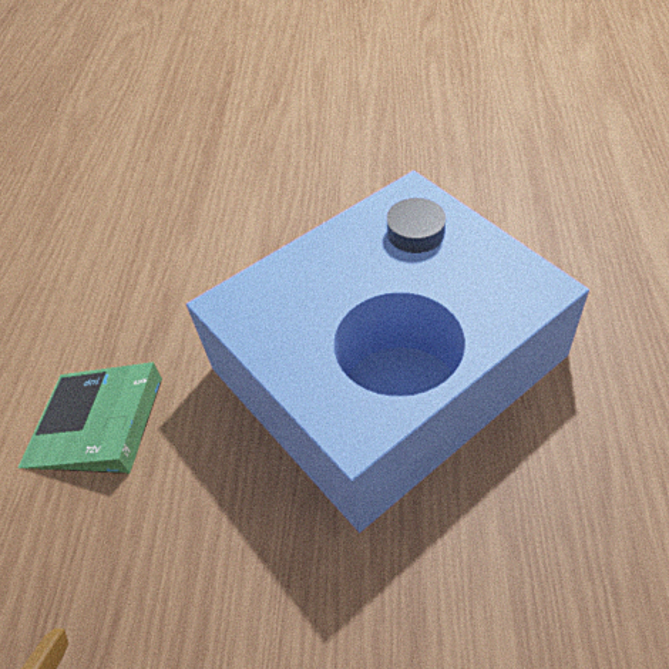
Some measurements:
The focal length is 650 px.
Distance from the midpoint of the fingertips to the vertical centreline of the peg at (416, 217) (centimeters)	19 cm
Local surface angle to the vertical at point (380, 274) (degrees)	90°
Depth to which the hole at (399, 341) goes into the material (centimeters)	4 cm
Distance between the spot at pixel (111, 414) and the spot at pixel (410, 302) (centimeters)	14 cm
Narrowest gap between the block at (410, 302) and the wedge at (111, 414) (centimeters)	2 cm
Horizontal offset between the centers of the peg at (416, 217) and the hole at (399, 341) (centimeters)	6 cm
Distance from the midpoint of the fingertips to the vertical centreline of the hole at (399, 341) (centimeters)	13 cm
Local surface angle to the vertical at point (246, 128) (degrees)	90°
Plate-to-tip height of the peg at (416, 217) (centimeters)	1 cm
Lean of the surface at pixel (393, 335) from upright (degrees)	0°
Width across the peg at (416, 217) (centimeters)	3 cm
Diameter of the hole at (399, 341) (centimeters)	5 cm
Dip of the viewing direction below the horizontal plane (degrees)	51°
